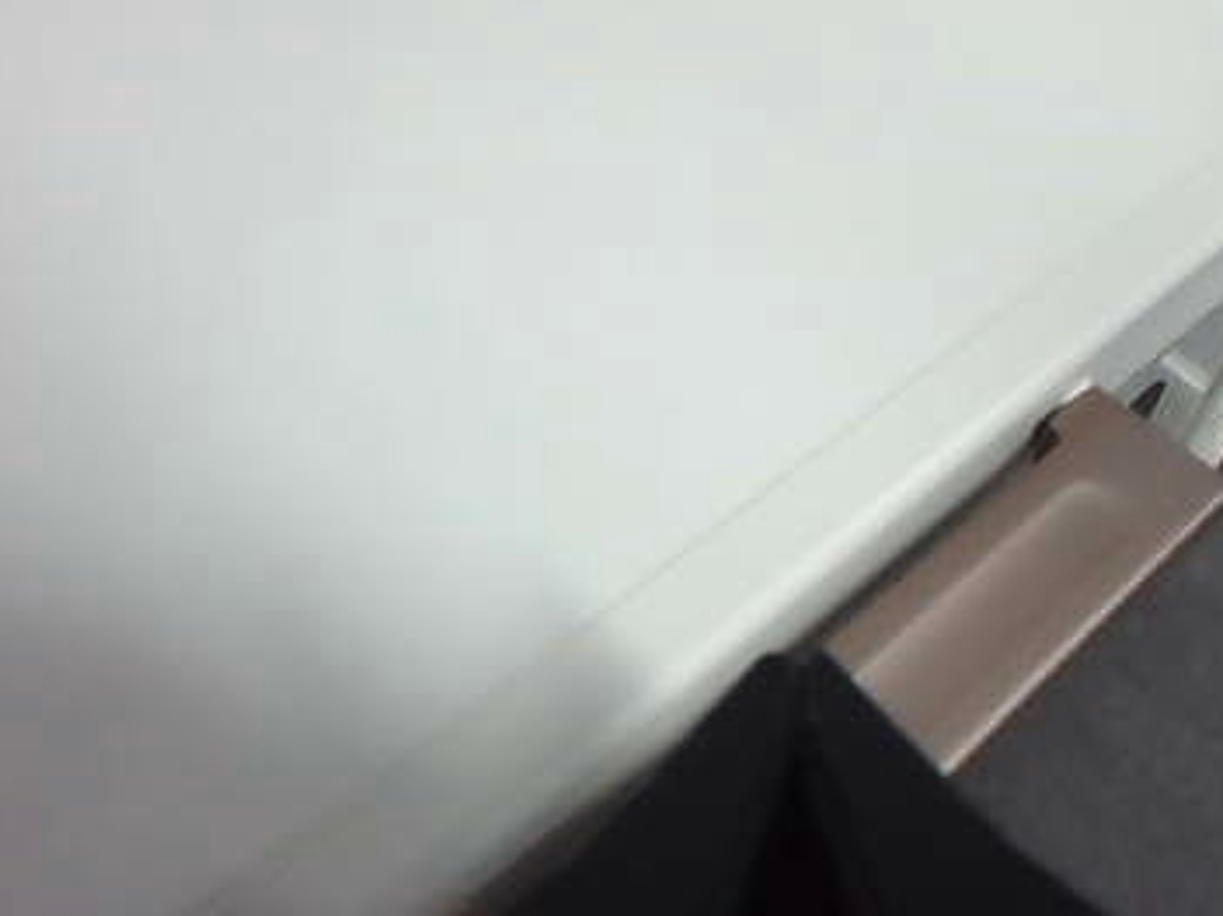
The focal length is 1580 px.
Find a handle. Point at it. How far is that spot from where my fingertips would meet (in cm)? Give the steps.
Where the fingertips would meet: pixel (805, 768), depth ~ 12.3 cm
Handle: pixel (1050, 576), depth ~ 21.5 cm
Ahead = object depth - fingertip depth = 21.5 - 12.3 = 9.2 cm
Right of the fingertips ~ 3.4 cm
Down from the fingertips ~ -0.4 cm
Straight-line distance = sqrt(ahead**2 + right**2 + down**2) = sqrt(9.2**2 + 3.4**2 + (-0.4)**2) = 9.8 cm
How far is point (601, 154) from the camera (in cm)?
23.5
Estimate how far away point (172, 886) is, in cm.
15.8
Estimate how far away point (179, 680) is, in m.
0.172
